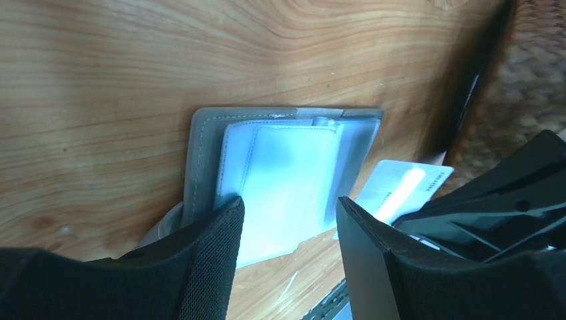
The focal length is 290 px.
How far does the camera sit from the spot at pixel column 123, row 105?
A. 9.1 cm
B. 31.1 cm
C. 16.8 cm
A. 9.1 cm
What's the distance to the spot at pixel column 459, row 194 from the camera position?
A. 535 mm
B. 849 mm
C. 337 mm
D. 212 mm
D. 212 mm
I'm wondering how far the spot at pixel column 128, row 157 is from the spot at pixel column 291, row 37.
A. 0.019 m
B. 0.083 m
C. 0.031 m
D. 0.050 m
B. 0.083 m
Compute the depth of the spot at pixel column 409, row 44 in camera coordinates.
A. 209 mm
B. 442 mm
A. 209 mm
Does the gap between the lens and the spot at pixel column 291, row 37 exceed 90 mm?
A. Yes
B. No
A. Yes
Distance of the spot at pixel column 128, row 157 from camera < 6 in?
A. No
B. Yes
B. Yes
